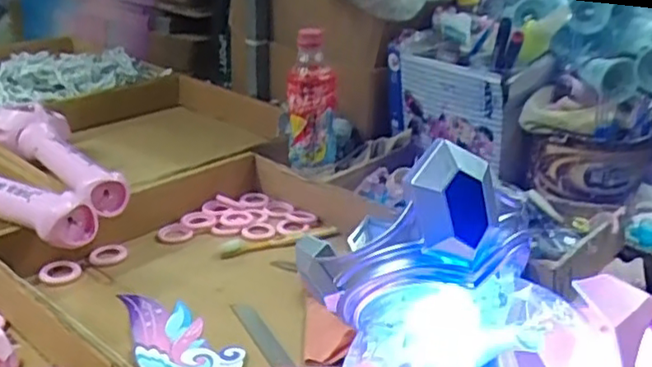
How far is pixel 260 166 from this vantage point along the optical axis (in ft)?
2.55

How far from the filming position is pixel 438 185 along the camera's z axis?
0.15 metres

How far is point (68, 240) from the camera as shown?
560 millimetres

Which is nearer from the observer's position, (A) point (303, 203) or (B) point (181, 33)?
(A) point (303, 203)

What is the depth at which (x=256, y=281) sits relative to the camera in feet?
2.02

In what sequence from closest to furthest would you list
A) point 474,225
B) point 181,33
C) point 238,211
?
1. point 474,225
2. point 238,211
3. point 181,33

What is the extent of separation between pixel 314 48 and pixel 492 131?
239 mm

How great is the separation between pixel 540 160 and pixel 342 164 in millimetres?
248

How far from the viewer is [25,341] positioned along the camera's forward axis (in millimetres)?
523

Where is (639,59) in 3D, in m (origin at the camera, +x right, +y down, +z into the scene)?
(0.338, -0.134, 0.692)

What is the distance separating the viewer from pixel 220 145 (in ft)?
3.30

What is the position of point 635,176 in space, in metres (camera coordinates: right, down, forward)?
(0.363, -0.008, 0.750)

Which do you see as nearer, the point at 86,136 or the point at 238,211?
the point at 238,211

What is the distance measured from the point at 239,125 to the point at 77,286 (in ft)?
1.43

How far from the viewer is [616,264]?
2.270 ft

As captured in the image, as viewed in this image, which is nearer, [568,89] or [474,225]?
[474,225]

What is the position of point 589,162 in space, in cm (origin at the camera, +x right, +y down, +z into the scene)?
(30.0, -2.4, 72.8)

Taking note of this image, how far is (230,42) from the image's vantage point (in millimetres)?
1059

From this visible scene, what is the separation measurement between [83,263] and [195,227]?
4.80 inches

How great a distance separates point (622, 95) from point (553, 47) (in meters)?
0.11

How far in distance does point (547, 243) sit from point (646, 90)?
0.21 metres

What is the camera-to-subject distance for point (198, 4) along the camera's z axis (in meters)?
1.10

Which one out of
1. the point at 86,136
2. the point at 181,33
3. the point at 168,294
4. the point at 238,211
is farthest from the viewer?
the point at 181,33
